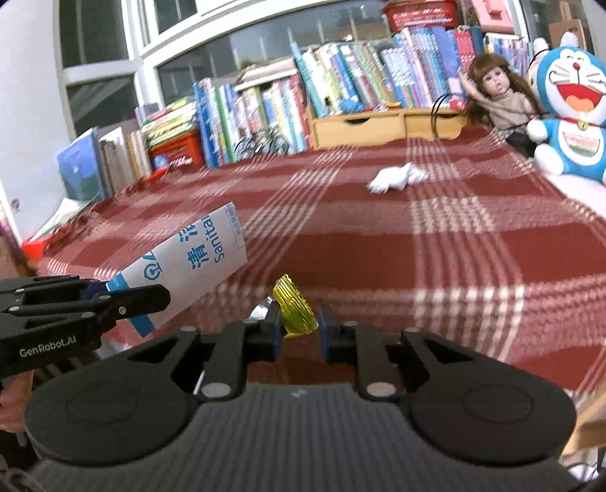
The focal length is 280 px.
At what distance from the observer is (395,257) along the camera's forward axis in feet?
0.753

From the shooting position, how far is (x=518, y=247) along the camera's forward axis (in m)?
0.194

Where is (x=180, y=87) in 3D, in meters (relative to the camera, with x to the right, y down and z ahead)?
(-0.547, -0.709, 1.092)

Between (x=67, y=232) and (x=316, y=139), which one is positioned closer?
(x=67, y=232)

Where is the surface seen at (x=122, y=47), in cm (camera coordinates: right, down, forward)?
(-80.2, -88.1, 87.0)

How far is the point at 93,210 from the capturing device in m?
0.570

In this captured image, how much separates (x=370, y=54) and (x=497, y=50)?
361 millimetres

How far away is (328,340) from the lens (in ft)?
0.300

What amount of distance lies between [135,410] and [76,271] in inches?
17.68

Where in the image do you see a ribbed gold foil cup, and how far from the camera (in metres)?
(294, 309), 0.135 metres

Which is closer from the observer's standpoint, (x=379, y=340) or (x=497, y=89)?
(x=379, y=340)

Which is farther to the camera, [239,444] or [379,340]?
[379,340]

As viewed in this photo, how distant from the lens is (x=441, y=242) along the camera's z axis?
0.232 m

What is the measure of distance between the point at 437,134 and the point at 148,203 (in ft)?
2.401

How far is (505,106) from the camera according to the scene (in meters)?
0.453

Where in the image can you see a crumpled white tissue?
[396, 178]

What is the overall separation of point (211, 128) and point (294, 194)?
571 millimetres

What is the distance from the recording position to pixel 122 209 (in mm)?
598

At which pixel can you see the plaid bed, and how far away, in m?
(455,246), 0.221 m

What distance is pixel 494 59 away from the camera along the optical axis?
42.2cm
